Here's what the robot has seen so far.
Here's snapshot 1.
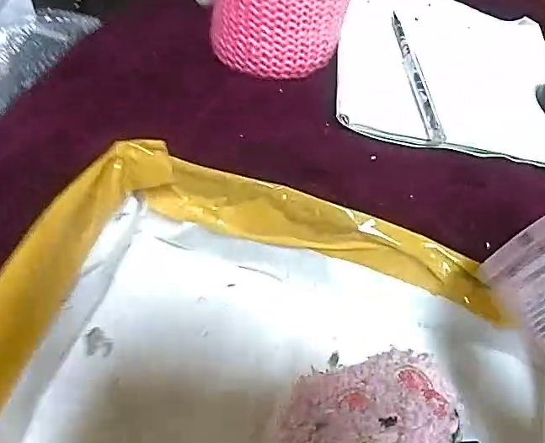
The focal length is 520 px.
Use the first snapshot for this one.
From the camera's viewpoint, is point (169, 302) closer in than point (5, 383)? no
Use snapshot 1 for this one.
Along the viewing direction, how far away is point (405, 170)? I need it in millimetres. 254
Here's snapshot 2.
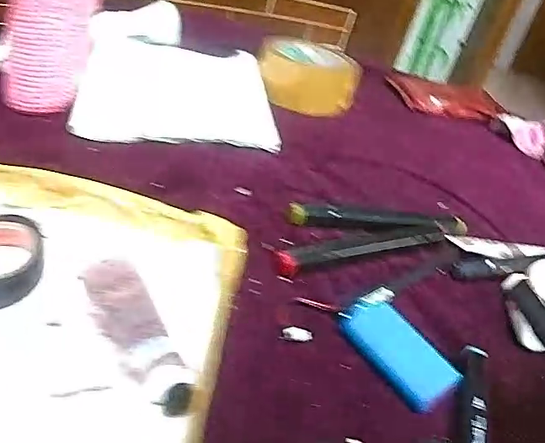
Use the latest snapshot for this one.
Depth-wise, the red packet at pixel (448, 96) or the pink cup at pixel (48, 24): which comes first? pink cup
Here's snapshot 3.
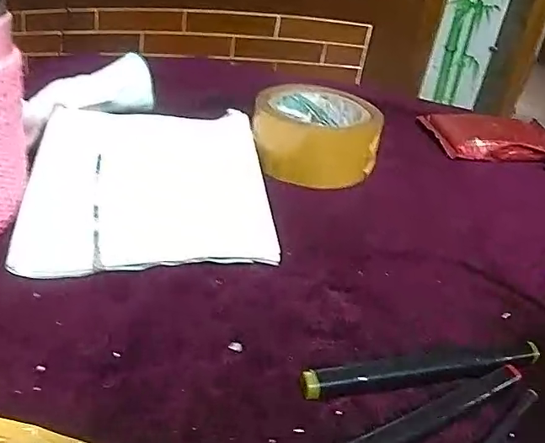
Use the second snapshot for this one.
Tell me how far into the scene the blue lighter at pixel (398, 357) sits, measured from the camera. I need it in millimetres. 264
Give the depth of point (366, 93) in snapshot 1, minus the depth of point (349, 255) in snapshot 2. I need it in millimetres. -63
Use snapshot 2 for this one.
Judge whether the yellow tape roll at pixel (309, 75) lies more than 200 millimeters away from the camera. yes
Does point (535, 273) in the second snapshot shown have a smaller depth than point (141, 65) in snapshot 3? yes
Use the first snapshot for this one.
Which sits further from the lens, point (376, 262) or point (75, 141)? point (75, 141)
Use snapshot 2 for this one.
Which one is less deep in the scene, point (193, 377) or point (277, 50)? point (193, 377)
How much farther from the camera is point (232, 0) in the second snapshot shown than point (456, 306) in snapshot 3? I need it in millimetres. 847
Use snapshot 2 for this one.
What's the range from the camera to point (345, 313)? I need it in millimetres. 304
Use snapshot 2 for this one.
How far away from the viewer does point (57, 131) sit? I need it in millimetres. 402
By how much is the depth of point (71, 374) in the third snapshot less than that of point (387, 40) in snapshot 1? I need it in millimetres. 71
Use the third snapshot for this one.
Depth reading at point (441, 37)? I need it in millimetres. 1230
